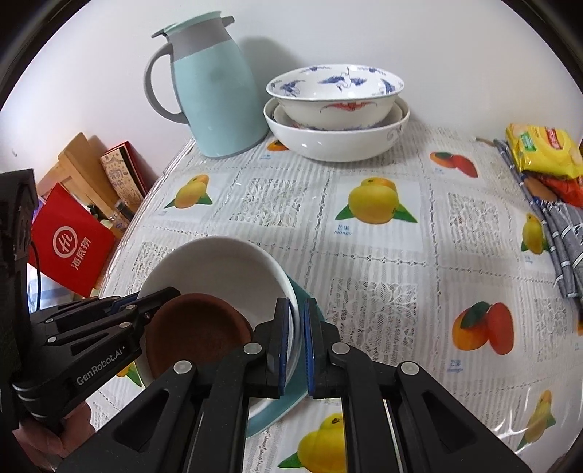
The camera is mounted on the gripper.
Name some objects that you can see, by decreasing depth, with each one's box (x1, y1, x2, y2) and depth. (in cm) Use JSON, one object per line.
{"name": "blue and white bowl", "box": [266, 64, 404, 131], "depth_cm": 29.6}
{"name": "light blue thermal jug", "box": [144, 11, 268, 158], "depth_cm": 23.4}
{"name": "brown bowl", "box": [145, 293, 253, 379], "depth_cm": 12.0}
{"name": "teal plate", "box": [246, 278, 324, 438], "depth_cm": 11.4}

